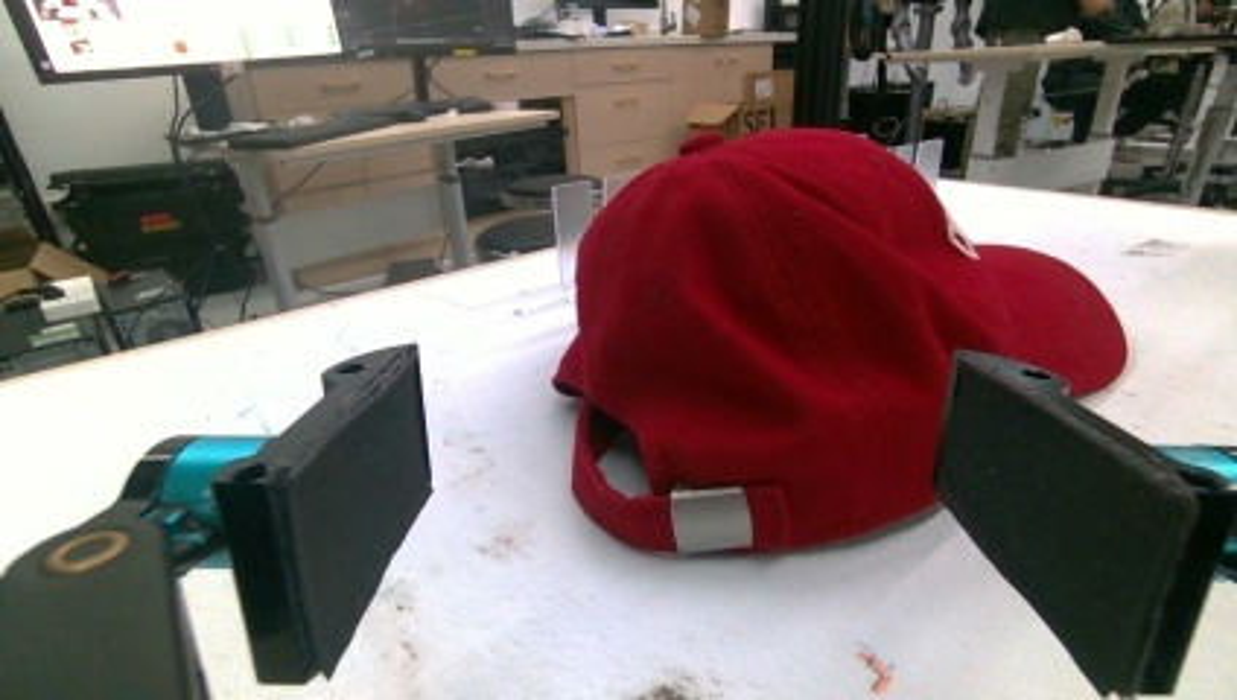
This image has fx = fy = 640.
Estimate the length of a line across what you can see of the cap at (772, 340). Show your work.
True size ≈ 24.4 cm
Edges: (565, 355), (1115, 317)
Apparent size = √((1115 − 565)² + (355 − 317)²) = 551 px
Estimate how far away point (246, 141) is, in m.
1.242
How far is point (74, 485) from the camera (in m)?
0.236
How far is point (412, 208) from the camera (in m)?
1.995
